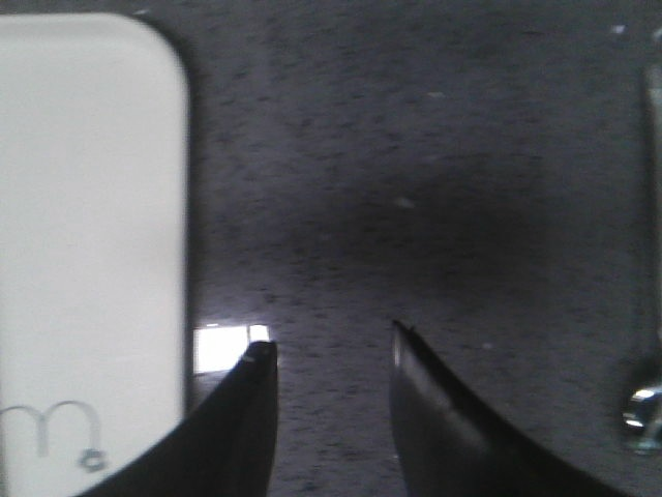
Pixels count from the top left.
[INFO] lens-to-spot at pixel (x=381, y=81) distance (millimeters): 226
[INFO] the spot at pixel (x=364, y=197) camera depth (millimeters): 228
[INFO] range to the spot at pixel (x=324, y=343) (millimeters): 229
